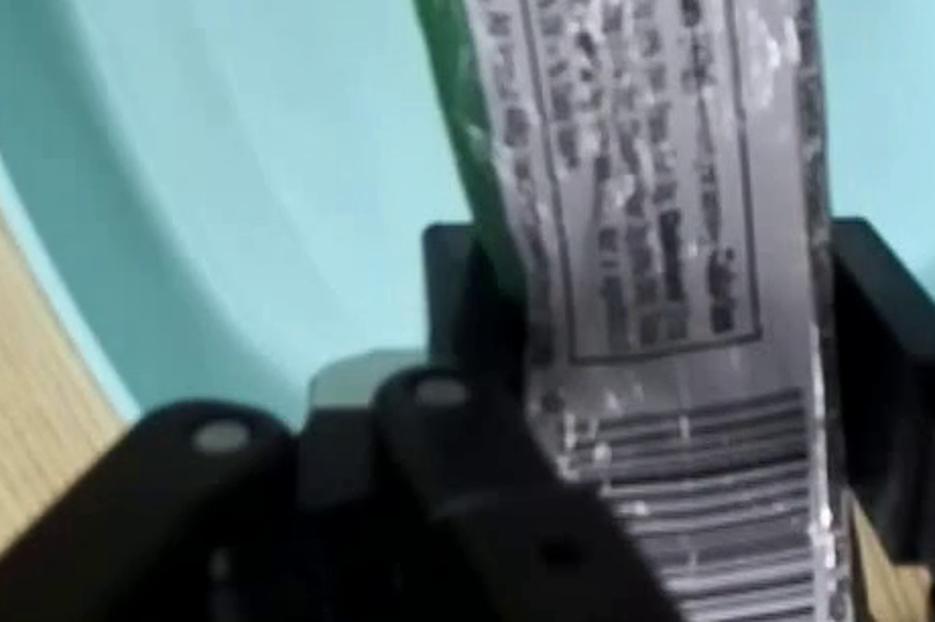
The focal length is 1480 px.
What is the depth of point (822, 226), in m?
0.142
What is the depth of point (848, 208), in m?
0.270
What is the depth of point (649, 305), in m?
0.146
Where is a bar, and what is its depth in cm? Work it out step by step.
Pixel: (643, 35)
Edge pixels: (443, 114), (822, 95)
Size in the image = √((822 − 443)² + (114 − 95)²) = 379 px
Actual size ≈ 3.5 cm
Depth = focal length × actual size / size in the image = 1480 × 3.5 / 379 = 13.7 cm
